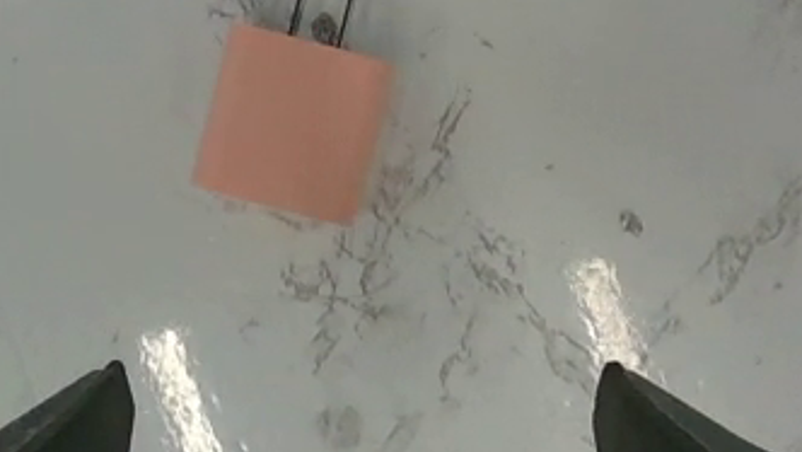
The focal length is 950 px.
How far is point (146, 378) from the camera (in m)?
0.264
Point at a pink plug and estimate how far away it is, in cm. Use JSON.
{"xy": [298, 119], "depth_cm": 22.9}
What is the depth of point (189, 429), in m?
0.265
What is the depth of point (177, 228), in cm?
26.0
